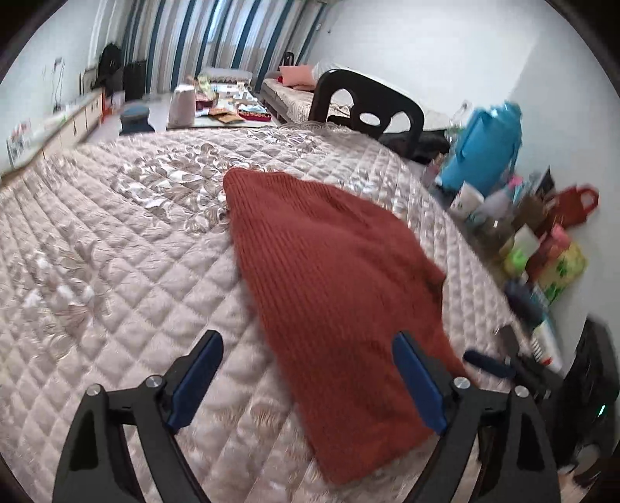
Operator: Is the spot at pixel (162, 169) further back in the scene than the spot at pixel (341, 279)? Yes or no?
Robot: yes
Operator: Is the spot at pixel (467, 134) further back in the scene than the spot at pixel (321, 275)? Yes or no?
Robot: yes
Operator: Is the spot at pixel (201, 301) further back in the scene than the spot at pixel (160, 169)? Yes or no?
Robot: no
Operator: what depth is the spot at pixel (326, 100) at
[meters] Digits only.
Robot: 0.458
